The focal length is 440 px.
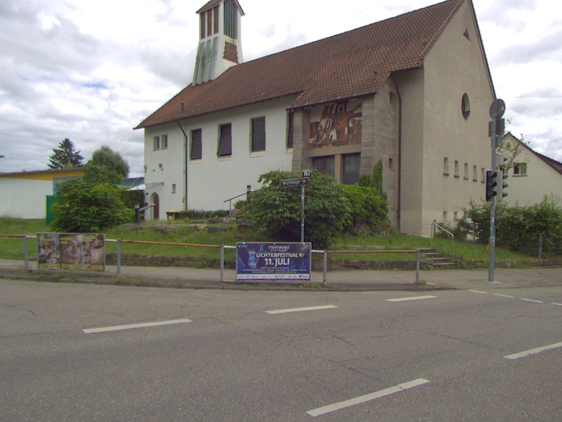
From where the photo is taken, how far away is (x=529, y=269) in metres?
15.4

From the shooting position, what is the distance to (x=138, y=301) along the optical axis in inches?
321

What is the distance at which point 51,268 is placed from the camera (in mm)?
11240

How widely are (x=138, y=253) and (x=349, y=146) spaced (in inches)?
521

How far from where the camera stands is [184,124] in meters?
34.7

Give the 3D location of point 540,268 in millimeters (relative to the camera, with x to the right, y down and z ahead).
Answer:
(9413, 2013, 15948)

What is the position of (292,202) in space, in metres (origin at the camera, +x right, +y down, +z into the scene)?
(0.34, -0.23, 13.18)

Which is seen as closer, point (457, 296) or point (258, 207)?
point (457, 296)

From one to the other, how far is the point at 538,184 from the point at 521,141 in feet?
15.2

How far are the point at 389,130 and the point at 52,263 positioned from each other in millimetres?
17059

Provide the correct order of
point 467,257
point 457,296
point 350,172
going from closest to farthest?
point 457,296 → point 467,257 → point 350,172

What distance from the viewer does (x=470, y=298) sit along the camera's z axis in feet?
30.8

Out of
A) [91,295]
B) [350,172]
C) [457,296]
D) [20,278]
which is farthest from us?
[350,172]

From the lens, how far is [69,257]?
36.7 ft

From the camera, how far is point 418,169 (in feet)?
73.1

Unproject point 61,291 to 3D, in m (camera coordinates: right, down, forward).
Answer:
(-4.34, 1.54, 8.83)

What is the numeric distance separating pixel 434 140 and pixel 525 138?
23182mm

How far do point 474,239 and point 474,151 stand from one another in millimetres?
10209

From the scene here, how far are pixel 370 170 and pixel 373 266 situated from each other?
827 cm

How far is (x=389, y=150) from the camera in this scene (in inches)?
902

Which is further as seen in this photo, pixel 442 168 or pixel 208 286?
pixel 442 168

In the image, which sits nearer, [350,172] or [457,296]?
[457,296]

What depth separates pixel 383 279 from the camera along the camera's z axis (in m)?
11.5
